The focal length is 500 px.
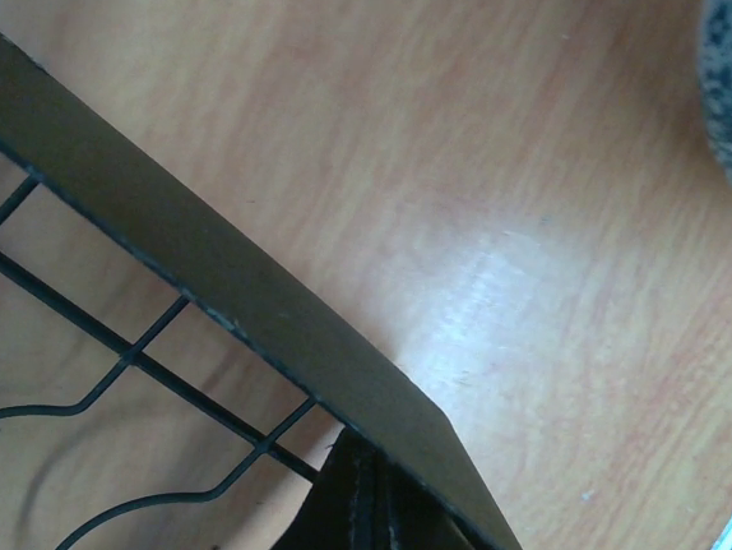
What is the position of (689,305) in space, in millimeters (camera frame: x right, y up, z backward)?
(98, -9, -149)

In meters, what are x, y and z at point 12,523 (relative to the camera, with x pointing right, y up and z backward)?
(-0.094, -0.066, -0.133)

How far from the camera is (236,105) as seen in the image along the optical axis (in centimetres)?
11.9

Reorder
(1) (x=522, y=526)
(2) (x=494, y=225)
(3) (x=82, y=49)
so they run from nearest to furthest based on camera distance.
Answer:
1. (3) (x=82, y=49)
2. (2) (x=494, y=225)
3. (1) (x=522, y=526)

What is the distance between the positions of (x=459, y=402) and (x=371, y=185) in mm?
67

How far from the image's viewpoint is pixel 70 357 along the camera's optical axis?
12.6 centimetres

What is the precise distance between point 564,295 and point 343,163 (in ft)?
0.24

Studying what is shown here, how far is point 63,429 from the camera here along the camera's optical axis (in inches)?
5.09

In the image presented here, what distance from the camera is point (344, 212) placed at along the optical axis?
128 mm

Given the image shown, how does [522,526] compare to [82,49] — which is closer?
[82,49]

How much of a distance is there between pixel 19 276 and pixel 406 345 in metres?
0.10

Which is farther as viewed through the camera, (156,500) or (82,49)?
(156,500)

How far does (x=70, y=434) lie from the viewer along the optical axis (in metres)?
0.13

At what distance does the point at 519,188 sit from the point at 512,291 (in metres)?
0.03

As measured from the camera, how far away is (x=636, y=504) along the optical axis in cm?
16.2

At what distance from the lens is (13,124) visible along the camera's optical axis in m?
0.07

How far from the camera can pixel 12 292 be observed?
0.12 meters

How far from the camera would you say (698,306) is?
0.15 meters

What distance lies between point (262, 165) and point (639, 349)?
0.401 ft

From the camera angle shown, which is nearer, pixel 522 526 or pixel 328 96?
pixel 328 96

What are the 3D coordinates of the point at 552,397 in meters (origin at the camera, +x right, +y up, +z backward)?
(0.056, -0.037, -0.149)

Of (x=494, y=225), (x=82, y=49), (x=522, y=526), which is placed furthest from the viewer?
(x=522, y=526)

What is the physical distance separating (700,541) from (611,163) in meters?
0.14
